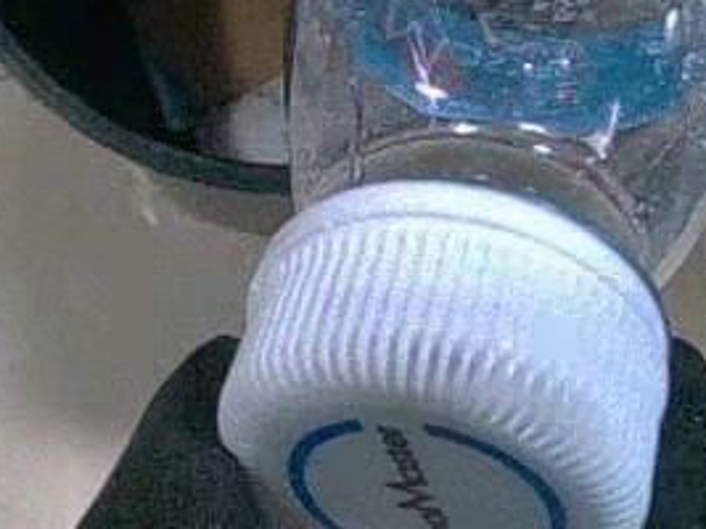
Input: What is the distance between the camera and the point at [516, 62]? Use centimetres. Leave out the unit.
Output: 9.5
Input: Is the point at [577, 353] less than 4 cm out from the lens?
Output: no
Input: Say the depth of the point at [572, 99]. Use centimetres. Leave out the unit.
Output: 9.3
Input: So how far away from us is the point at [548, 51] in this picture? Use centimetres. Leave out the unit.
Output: 9.5
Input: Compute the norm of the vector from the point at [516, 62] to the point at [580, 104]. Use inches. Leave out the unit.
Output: 0.3
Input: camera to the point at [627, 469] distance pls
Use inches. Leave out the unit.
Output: 2.6
